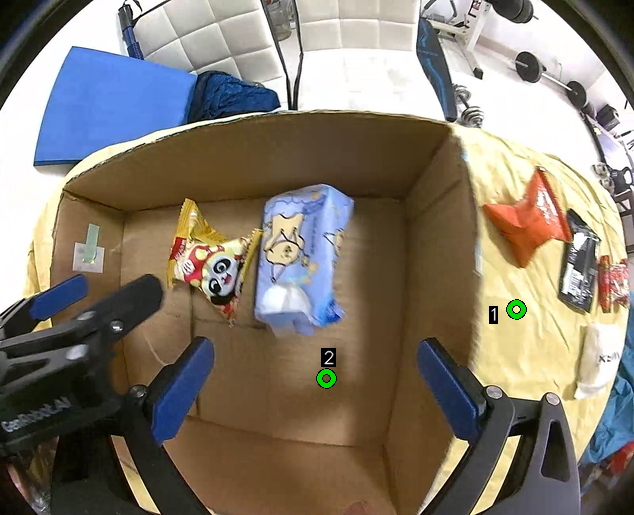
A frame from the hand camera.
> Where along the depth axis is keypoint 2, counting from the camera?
19.3 centimetres
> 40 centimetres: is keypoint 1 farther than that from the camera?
no
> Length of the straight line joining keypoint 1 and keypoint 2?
20.2 centimetres
